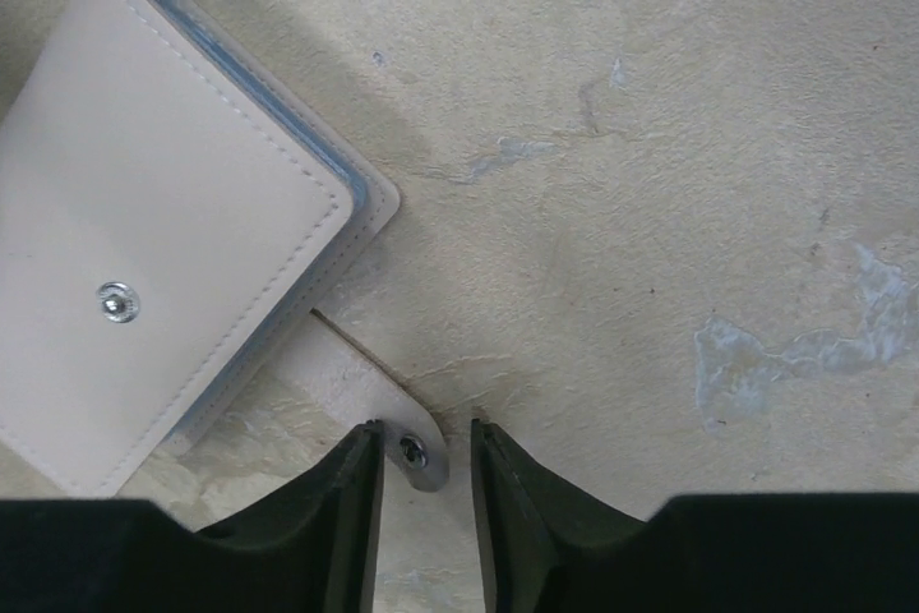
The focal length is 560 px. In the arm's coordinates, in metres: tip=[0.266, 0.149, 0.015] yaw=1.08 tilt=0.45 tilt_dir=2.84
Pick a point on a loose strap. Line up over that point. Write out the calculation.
Loose strap: at (375, 385)
Going straight down, the gripper lands at: (428, 432)
Error right in the picture ≈ -0.015 m
Error up in the picture ≈ 0.013 m
Picture right, in the arm's axes = (cos(yaw), sin(yaw)) = (cos(1.08), sin(1.08)) = (0.471, 0.882)
Picture up, in the arm's axes = (-sin(yaw), cos(yaw)) = (-0.882, 0.471)
Move = error right × picture right + error up × picture up = -0.015 × (0.471, 0.882) + 0.013 × (-0.882, 0.471) = (-0.019, -0.007) m
Goal = tip + move = (0.266, 0.149) + (-0.019, -0.007) = (0.247, 0.142) m
Length of the move = √((-0.019)² + (-0.007)²) = 0.02025 m
Already lined up (within 0.02 m)? 0.02025 ≥ 0.02, so no
